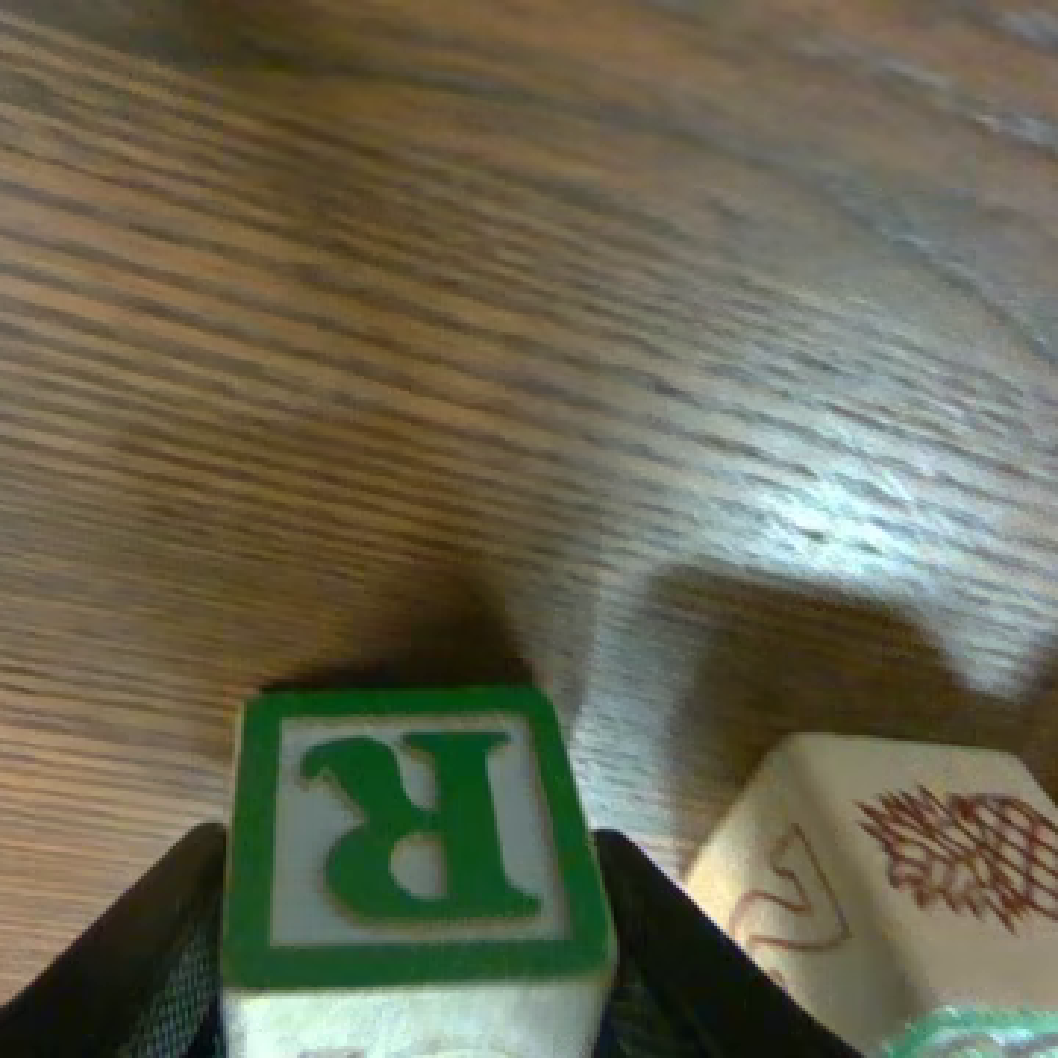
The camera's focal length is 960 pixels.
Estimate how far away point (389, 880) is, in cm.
7.4
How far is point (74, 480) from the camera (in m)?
0.077
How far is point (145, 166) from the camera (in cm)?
6.3
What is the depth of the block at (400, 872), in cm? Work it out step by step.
Physical span ≈ 2.9 cm
Edge pixels: (227, 872), (598, 872)
Span in the image = 598 − 227 = 371 px
Distance from the camera = focal length × physical span ÷ span in the image = 960 × 2.9 ÷ 371 = 7.5 cm
